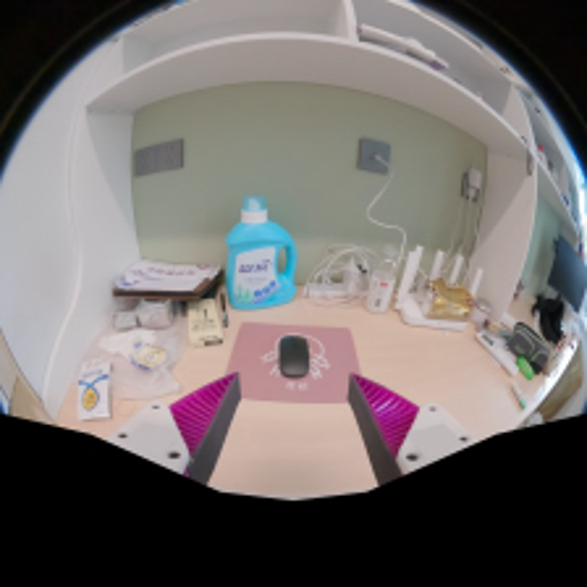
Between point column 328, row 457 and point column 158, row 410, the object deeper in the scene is point column 328, row 457.
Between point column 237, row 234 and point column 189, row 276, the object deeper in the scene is point column 189, row 276.
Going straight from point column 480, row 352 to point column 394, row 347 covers 285 millimeters.
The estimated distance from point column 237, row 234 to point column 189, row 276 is 196 millimeters.
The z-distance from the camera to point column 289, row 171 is 533 millimeters.
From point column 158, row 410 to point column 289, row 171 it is 582 millimeters.
